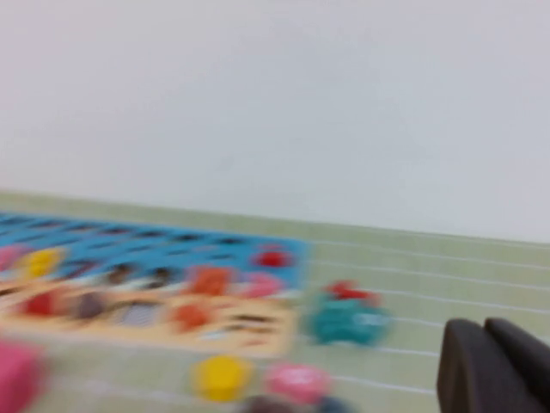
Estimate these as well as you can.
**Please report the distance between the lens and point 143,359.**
36.8 cm.

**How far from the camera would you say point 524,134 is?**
48.5 cm.

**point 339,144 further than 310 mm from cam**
Yes.

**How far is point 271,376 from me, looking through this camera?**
34.8 cm.

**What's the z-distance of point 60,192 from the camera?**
60.1 cm.

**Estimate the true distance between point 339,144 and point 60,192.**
32.3 cm.

